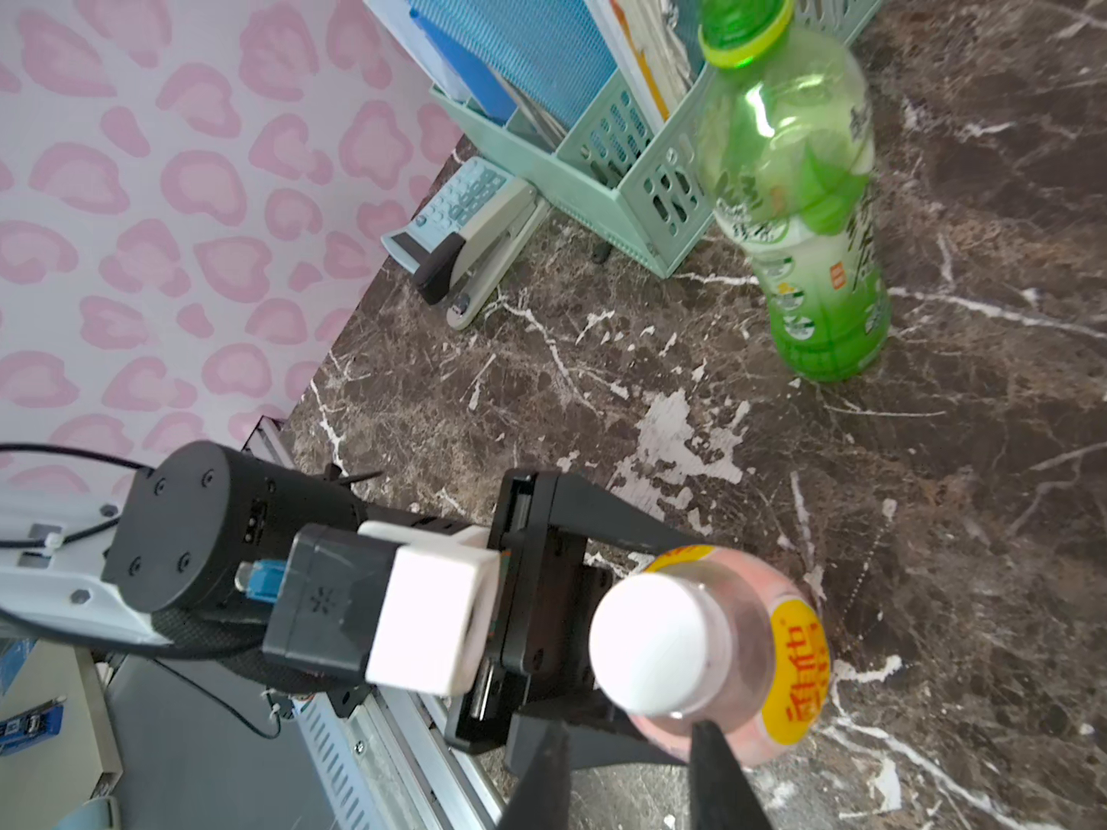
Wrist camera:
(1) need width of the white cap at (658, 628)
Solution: 3.4 centimeters, roughly.
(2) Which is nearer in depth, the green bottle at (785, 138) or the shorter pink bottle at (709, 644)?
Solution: Going with the shorter pink bottle.
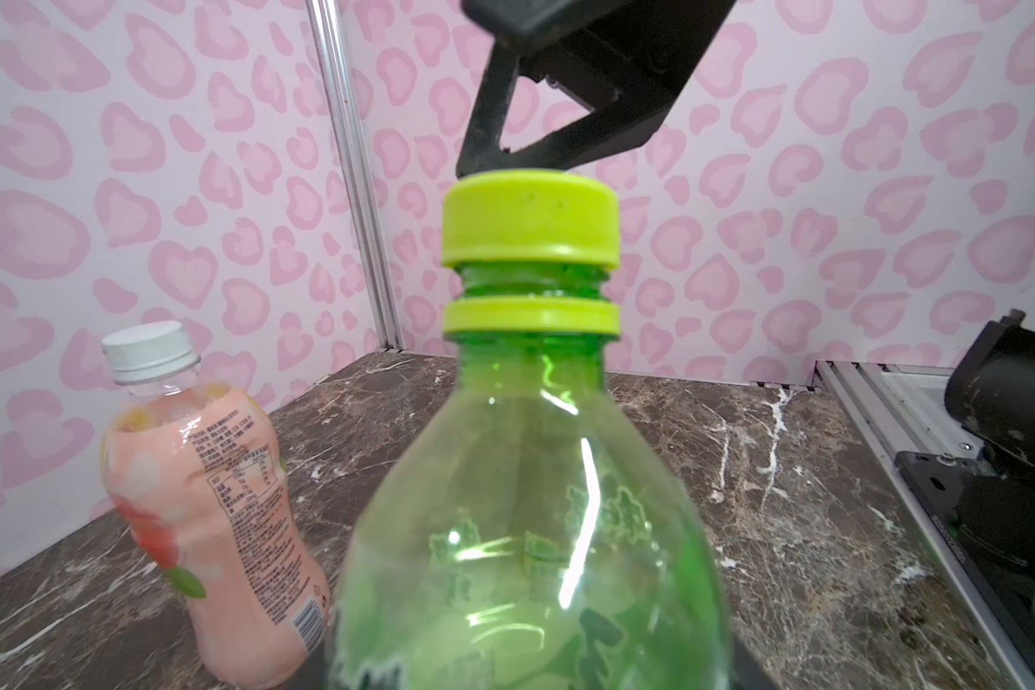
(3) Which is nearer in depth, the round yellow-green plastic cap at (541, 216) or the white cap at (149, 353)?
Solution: Going with the round yellow-green plastic cap.
